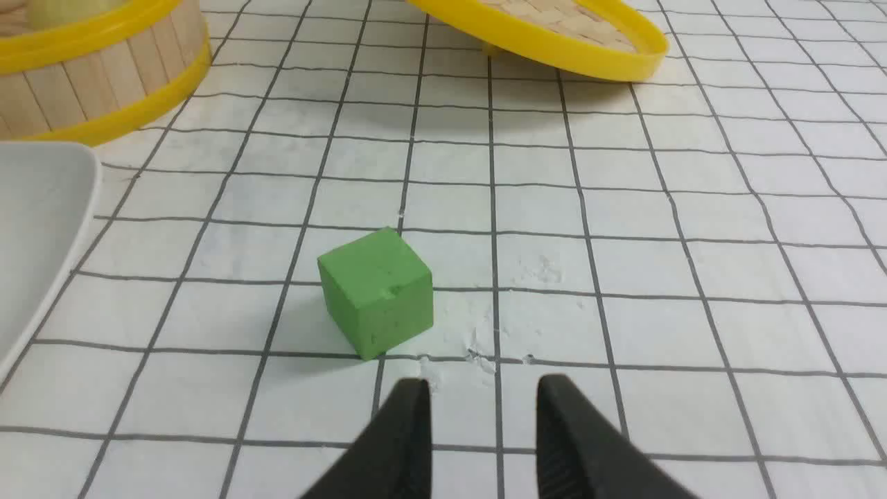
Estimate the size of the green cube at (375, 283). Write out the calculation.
Actual size ≈ 4.7 cm
Edge pixels: (353, 241), (405, 341)
Size in pixels = sqrt((405 - 353)^2 + (341 - 241)^2) = 113 px
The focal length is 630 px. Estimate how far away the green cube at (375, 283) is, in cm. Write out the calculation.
Distance = focal length * actual size / size in pixels = 630 * 4.7 / 113 = 26.2 cm
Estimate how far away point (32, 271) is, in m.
0.286
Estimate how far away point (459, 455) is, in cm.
23.2
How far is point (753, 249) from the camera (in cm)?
31.6
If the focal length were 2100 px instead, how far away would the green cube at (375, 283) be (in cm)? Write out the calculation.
Distance = focal length * actual size / size in pixels = 2100 * 4.7 / 113 = 87.3 cm
